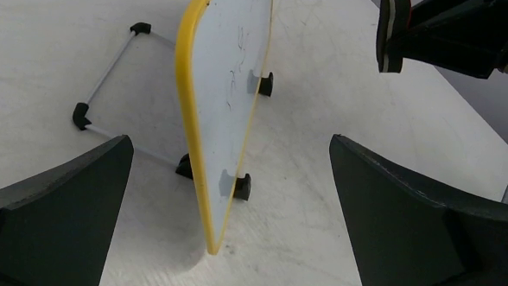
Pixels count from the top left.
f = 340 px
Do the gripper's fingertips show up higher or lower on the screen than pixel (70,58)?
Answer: Lower.
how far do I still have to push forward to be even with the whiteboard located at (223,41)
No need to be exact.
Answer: 0.05 meters.
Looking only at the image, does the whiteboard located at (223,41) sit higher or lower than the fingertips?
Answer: Higher.
